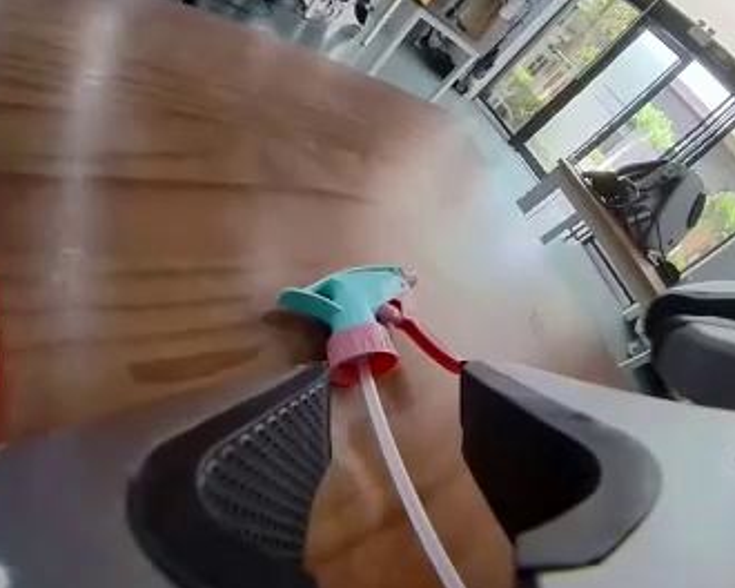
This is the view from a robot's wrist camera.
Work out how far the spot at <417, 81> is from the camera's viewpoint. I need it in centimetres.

It's about 299 centimetres away.

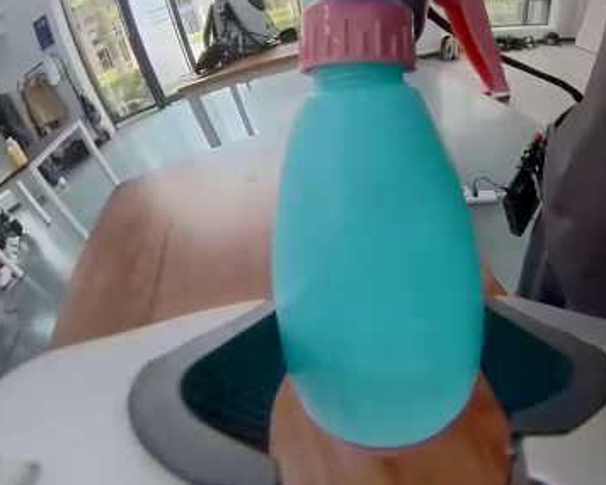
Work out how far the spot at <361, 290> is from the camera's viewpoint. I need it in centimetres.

It's about 8 centimetres away.

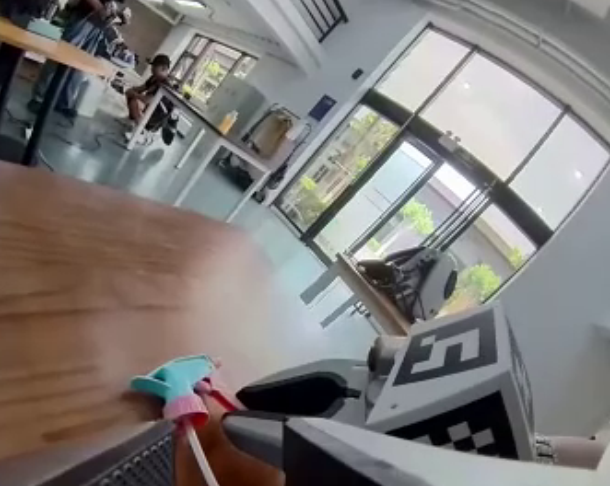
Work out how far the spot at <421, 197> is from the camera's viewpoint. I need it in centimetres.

It's about 404 centimetres away.

